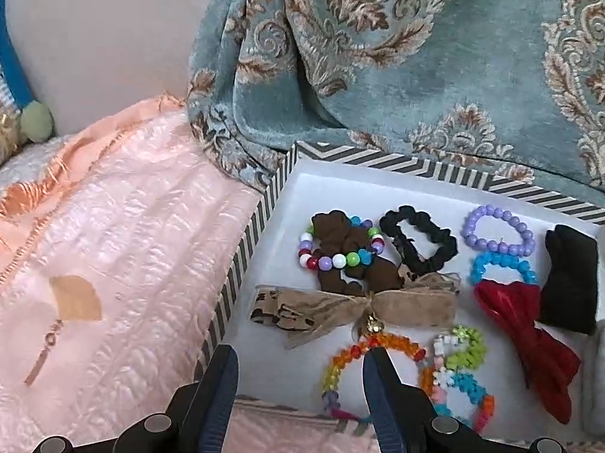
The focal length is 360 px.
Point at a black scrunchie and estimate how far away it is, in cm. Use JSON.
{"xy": [419, 219], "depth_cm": 28.4}
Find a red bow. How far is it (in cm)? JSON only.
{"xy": [549, 365], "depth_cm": 18.3}
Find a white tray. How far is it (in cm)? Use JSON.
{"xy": [321, 177], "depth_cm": 32.6}
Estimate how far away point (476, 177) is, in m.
0.289
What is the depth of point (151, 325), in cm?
21.7
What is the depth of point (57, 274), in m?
0.271
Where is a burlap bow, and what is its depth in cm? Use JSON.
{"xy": [308, 314], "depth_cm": 21.8}
